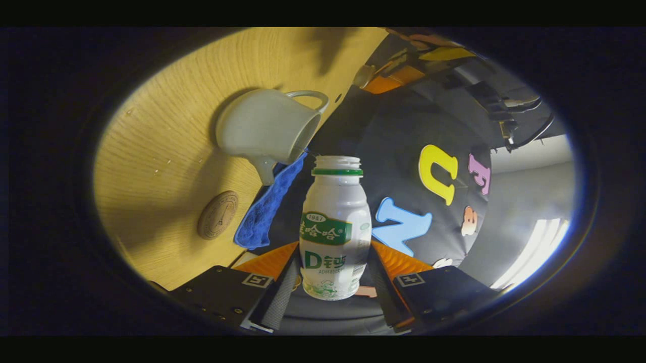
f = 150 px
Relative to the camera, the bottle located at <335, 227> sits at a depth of 0.101 m.
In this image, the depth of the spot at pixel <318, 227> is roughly 0.105 m.
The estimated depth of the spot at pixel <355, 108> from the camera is 0.495 m.
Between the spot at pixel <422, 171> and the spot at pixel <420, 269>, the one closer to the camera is the spot at pixel <420, 269>.
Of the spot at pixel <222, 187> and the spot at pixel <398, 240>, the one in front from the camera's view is the spot at pixel <222, 187>.
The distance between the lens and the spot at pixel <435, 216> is 0.519 m.
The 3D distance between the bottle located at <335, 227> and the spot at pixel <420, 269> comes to 0.075 m.
